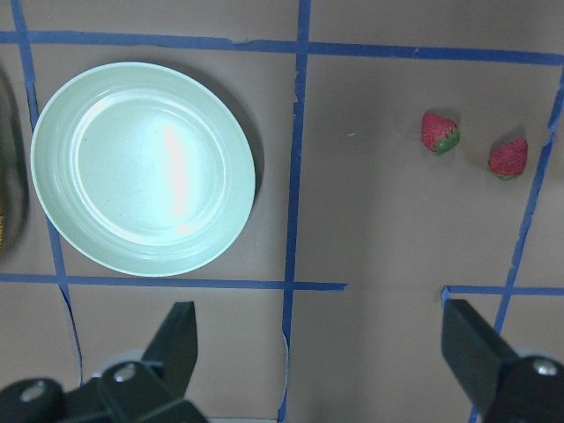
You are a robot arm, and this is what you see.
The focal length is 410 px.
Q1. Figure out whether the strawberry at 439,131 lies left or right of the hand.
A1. right

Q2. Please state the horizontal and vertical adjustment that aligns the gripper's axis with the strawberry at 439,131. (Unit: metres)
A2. 0.114 metres right / 0.064 metres up

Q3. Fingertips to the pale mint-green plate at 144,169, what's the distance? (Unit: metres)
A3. 0.281 metres

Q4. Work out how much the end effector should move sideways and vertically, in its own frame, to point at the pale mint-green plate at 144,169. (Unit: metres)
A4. 0.153 metres left / 0.029 metres up

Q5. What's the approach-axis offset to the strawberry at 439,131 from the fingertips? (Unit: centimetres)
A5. 21.9 centimetres

